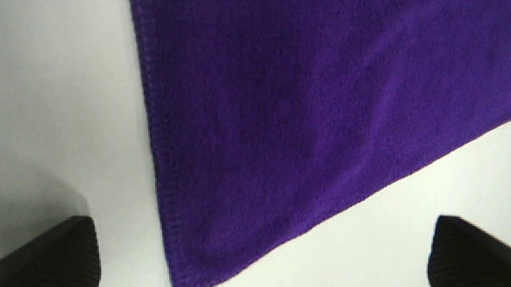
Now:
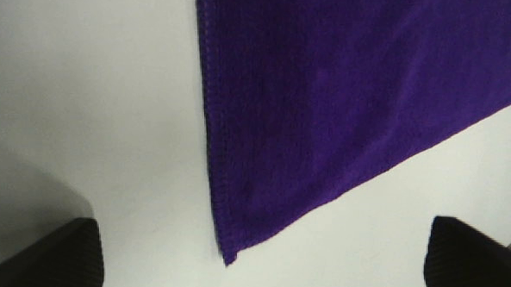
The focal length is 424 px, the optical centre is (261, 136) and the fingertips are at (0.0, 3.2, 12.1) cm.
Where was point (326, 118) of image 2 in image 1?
[291, 150]
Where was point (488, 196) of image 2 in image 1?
[481, 215]
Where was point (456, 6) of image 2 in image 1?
[434, 29]
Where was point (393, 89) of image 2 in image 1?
[366, 116]
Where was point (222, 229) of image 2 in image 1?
[176, 272]
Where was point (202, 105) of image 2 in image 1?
[148, 142]
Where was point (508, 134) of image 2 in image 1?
[499, 155]
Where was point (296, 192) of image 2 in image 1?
[260, 228]
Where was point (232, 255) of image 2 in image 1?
out of view
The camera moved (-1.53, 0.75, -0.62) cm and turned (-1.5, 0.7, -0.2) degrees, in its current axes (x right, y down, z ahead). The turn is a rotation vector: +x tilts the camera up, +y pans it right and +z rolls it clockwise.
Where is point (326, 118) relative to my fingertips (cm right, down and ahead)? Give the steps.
In image 1: (291, 150)
Lens distortion: small
With the camera's turn undone = (291, 150) rotated by (1.5, -0.7, 0.2) degrees = (286, 139)
Disparity in x = 286 - 326 = -40 px
Pixels from centre = 286 - 261 = 25 px
Depth = (focal length * move right - pixels from centre * move ahead) / disparity = (424 * (-1.53) - 25 * (-0.62)) / (-40) = (-648.72 - (-15.5)) / (-40) = -633.22 / (-40) = 15.8 cm
Right of the camera = (x - centre x) * depth / focal length = (326 - 261) * 15.8 / 424 = 2.4 cm
Down from the camera = (y - centre y) * depth / focal length = (118 - 136) * 15.8 / 424 = -0.7 cm
From the fingertips = (right, down, depth) - fingertips = (2.4, -0.7, 15.8) - (0.0, 3.2, 12.1) = (2.4, -3.9, 3.7) cm
Between the fingers? no
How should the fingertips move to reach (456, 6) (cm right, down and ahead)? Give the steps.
In image 1: (434, 29)
Lens distortion: small
With the camera's turn undone = (434, 29) rotated by (1.5, -0.7, 0.2) degrees = (430, 18)
Disparity in x = 430 - 456 = -26 px
Pixels from centre = 430 - 261 = 169 px
Depth = (focal length * move right - pixels from centre * move ahead) / disparity = (424 * (-1.53) - 169 * (-0.62)) / (-26) = (-648.72 - (-104.78)) / (-26) = -543.94 / (-26) = 20.9 cm
Right of the camera ≈ 9.5 cm
Down from the camera ≈ -6.3 cm
From the fingertips = (right, down, depth) - fingertips = (9.5, -6.3, 20.9) - (0.0, 3.2, 12.1) = (9.5, -9.5, 8.8) cm
Between the fingers? no
